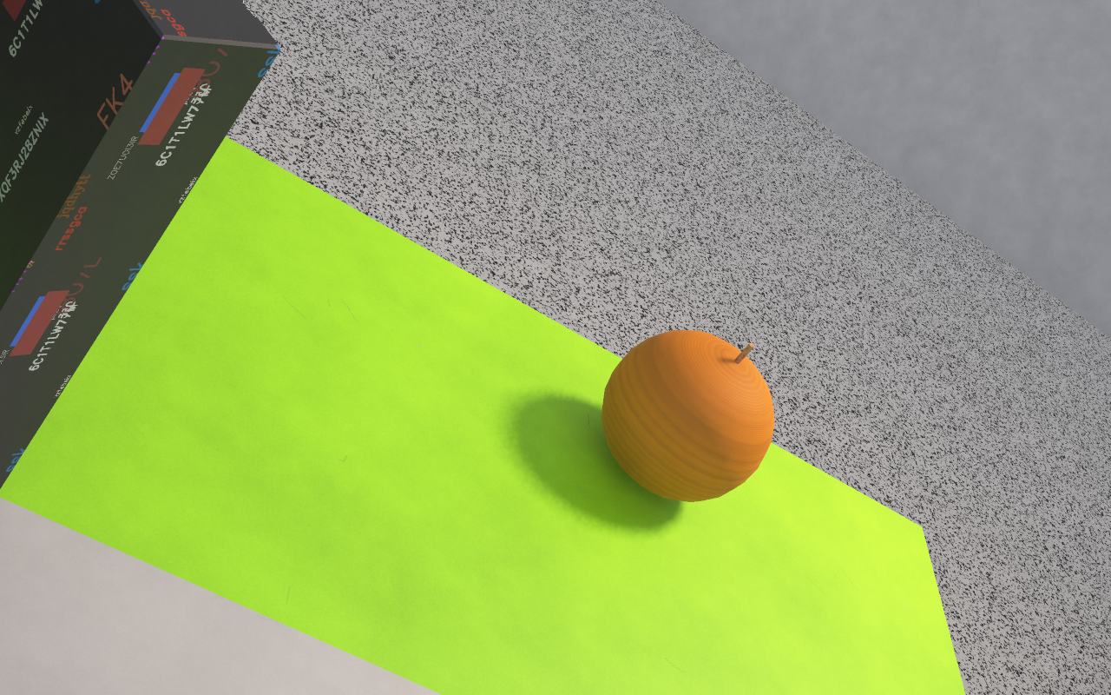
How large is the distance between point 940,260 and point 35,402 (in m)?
3.055

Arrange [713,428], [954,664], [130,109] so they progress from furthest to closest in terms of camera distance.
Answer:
[954,664]
[713,428]
[130,109]

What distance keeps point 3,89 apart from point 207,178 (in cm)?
26.6

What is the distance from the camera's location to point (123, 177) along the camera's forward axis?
42.2 centimetres

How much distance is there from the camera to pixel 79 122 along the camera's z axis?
40.9cm

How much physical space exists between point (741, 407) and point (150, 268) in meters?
0.238

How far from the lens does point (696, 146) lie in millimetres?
3049

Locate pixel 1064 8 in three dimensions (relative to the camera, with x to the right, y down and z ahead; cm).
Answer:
(100.2, -66.7, 335.8)

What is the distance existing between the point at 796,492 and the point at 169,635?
0.371 m

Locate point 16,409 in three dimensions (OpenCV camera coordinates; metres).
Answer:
(-0.150, 0.017, 0.474)

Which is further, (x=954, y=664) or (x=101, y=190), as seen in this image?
(x=954, y=664)

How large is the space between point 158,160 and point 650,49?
2.900 metres

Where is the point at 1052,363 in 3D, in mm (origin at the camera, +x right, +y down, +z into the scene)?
(975, 32, 3346)

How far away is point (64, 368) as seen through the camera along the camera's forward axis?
18.62 inches

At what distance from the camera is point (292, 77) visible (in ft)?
7.700

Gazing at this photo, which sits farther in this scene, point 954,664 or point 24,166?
point 954,664

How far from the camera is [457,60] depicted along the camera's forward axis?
2.708m

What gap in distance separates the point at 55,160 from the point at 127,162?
17 mm

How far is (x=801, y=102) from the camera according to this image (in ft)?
11.618

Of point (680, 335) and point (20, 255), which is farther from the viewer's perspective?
point (680, 335)

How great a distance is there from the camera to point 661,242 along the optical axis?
267.5 cm

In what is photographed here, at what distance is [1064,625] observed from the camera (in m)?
2.557

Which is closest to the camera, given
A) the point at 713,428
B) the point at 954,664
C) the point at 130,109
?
the point at 130,109
